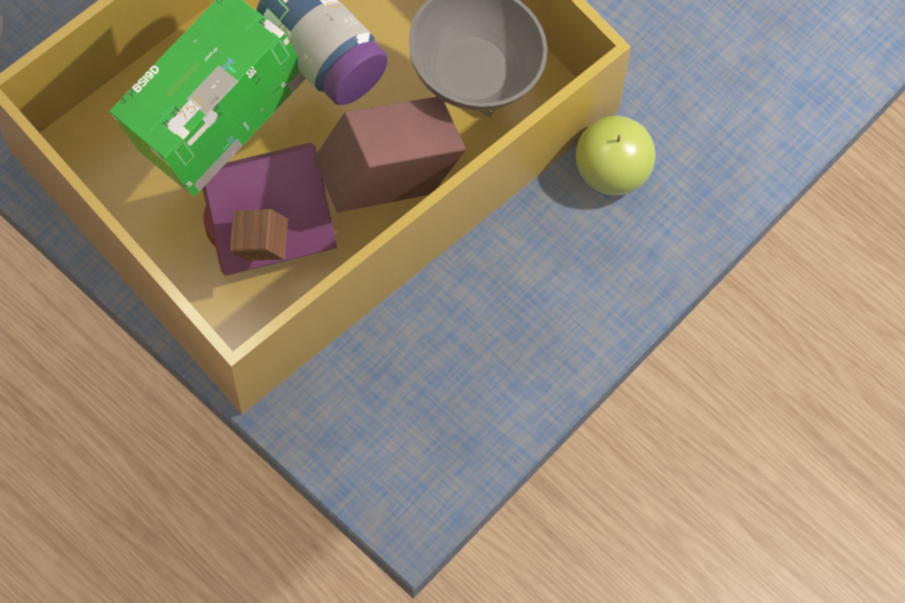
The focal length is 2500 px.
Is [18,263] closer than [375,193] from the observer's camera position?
No

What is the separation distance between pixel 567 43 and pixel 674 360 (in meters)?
0.99

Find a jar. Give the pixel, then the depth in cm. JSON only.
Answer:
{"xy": [329, 46], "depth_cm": 190.7}

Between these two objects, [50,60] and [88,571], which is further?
[88,571]

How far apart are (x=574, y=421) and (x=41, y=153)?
46.2 cm

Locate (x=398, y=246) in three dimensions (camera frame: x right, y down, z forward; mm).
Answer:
(-41, -42, 1909)

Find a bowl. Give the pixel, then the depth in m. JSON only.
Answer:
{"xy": [477, 51], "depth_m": 1.978}

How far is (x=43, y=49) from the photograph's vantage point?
193.1 centimetres

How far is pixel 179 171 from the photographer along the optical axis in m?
1.90

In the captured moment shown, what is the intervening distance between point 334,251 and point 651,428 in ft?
3.29

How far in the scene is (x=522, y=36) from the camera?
6.466ft

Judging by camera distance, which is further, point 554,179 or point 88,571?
point 88,571

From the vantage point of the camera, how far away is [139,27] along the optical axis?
2.02 m

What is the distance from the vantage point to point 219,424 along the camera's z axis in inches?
115.12

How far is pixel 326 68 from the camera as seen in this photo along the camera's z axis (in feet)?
6.27

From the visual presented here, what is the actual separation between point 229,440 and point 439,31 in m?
1.05

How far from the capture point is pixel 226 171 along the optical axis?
194.7 centimetres

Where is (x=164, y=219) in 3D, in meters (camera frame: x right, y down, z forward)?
(-0.232, -0.066, 2.010)

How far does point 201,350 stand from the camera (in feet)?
6.26
